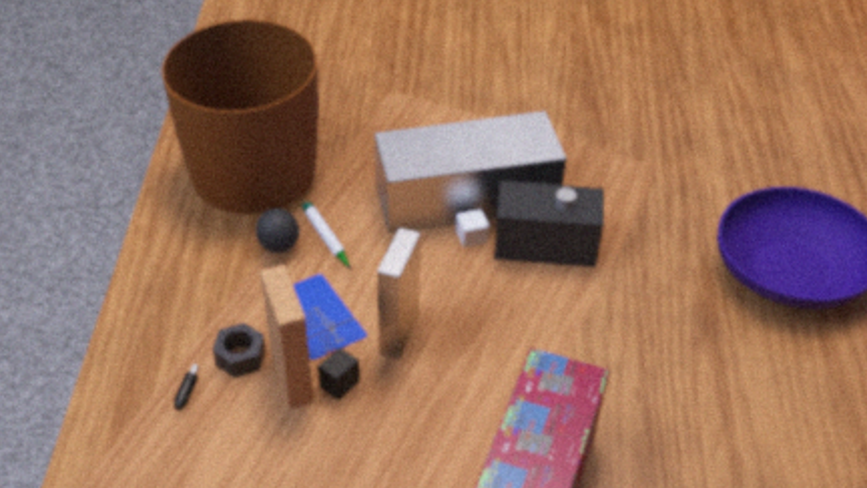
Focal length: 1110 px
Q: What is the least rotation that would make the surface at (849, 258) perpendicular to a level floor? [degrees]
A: 61
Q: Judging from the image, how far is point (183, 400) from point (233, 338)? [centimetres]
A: 7
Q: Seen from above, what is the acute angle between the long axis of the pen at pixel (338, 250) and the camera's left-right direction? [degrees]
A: 61
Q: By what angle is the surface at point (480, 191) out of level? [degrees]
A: 90
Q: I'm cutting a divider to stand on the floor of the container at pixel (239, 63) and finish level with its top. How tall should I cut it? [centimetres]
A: 12
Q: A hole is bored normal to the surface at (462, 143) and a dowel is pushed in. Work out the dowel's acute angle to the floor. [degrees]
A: 90
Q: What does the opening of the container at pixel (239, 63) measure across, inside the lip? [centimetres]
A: 14
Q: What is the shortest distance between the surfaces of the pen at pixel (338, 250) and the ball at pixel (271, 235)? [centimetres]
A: 2
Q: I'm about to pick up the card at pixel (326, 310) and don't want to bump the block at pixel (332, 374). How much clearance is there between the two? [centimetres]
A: 2
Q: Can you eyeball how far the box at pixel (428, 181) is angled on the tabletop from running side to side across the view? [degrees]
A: 12
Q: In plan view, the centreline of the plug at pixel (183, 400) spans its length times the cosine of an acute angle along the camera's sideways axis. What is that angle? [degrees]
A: 79
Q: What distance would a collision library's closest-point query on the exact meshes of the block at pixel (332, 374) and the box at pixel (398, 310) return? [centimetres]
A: 3
